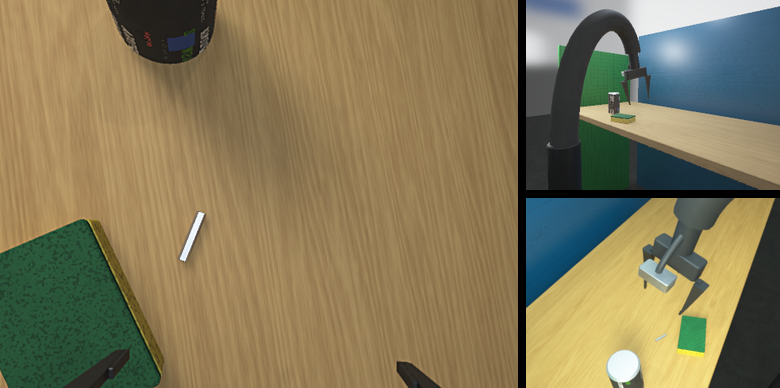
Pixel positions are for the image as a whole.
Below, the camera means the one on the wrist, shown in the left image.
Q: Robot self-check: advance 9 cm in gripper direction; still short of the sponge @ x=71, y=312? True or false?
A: False.
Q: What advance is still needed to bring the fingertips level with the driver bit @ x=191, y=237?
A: 79 mm.
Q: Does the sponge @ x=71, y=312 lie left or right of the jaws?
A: Left.
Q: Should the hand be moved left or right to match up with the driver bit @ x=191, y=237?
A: Left.
